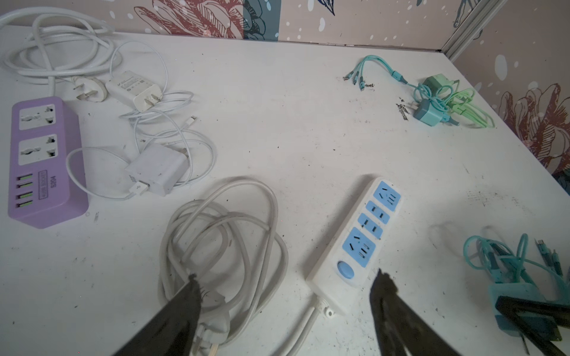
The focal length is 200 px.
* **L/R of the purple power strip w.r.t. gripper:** left
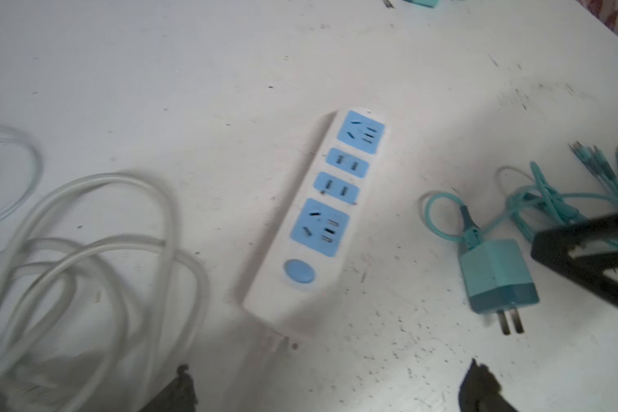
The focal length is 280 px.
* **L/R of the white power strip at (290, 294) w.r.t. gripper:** left
